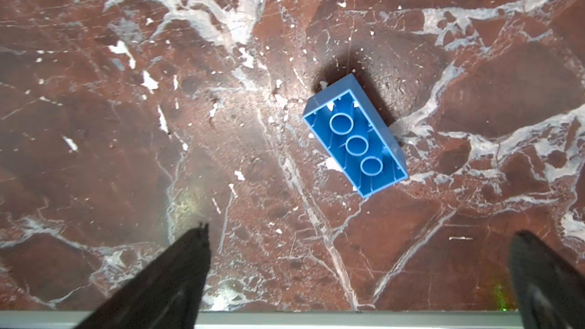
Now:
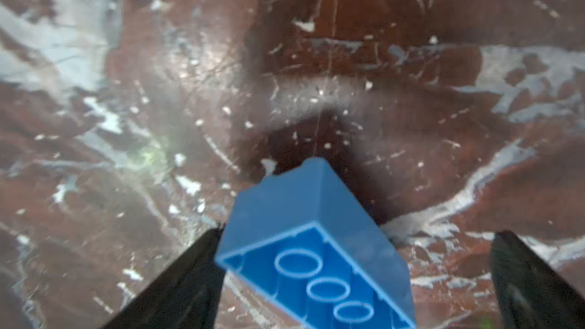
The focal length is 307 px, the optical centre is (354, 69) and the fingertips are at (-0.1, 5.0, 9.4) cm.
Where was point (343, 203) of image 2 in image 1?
[364, 98]
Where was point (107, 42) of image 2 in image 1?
[256, 18]
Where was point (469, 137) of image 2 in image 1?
[426, 61]
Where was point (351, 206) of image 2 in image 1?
[369, 105]
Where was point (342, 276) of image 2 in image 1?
[364, 134]
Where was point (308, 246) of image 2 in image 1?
[346, 109]
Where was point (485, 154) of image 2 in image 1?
[437, 72]
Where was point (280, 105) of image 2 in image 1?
[330, 46]
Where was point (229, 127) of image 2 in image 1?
[305, 61]
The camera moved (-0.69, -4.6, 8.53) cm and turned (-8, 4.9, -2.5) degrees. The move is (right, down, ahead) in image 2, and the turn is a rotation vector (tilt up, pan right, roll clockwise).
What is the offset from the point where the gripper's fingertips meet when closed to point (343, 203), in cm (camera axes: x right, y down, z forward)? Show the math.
Match in image 1: (364, 98)
Lens distortion: small
With the camera's turn undone = (364, 98) rotated by (8, -4.9, 2.5) degrees = (337, 55)
Parallax in y = 55 - 203 = -148 px
Pixels from centre = 55 - 69 = -14 px
Depth = (focal length · move down - pixels from centre · move ahead) / parallax = (307 · (-4.6) - (-14) · 8.53) / (-148) = (-1412.2 - (-119.42)) / (-148) = -1292.78 / (-148) = 8.7 cm
Right of the camera ≈ -0.3 cm
Down from the camera ≈ 3.6 cm
Offset = (right, down, depth) - fingertips = (-0.3, 3.6, 8.7) - (-0.1, 5.0, 9.4) = (-0.2, -1.4, -0.7) cm
Between the fingers? maybe
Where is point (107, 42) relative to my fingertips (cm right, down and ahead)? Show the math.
Match in image 1: (256, 18)
Lens distortion: small
With the camera's turn undone = (256, 18) rotated by (8, -4.9, 2.5) degrees = (226, -35)
Parallax in x = 226 - 107 = 119 px
Pixels from centre = 226 - 354 = -128 px
Depth = (focal length · move right - pixels from centre · move ahead) / parallax = (307 · (-0.69) - (-128) · 8.53) / 119 = (-211.83 - (-1091.84)) / 119 = 880.01 / 119 = 7.4 cm
Right of the camera = (x - centre x) · depth / focal length = (107 - 354) · 7.4 / 307 = -6.0 cm
Down from the camera = (y - centre y) · depth / focal length = (42 - 69) · 7.4 / 307 = -0.7 cm
Offset = (right, down, depth) - fingertips = (-6.0, -0.7, 7.4) - (-0.1, 5.0, 9.4) = (-5.9, -5.7, -2.0) cm
Between the fingers? no
